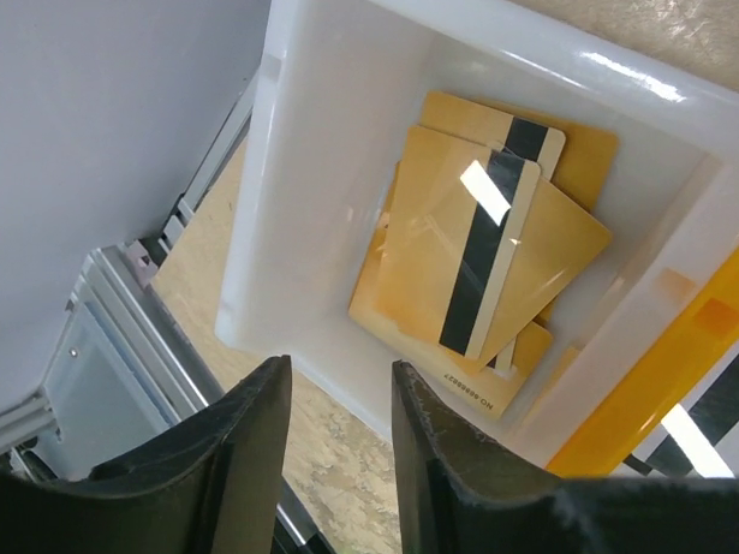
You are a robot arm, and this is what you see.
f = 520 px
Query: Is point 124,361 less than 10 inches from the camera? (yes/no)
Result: no
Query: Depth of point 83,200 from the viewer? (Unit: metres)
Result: ~0.303 metres
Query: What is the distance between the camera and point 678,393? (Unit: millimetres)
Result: ~110 millimetres
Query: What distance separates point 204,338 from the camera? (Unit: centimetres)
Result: ~35.1 centimetres
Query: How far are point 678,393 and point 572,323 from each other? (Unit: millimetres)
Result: ~89 millimetres
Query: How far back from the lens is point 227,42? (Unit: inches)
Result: ~10.2 inches
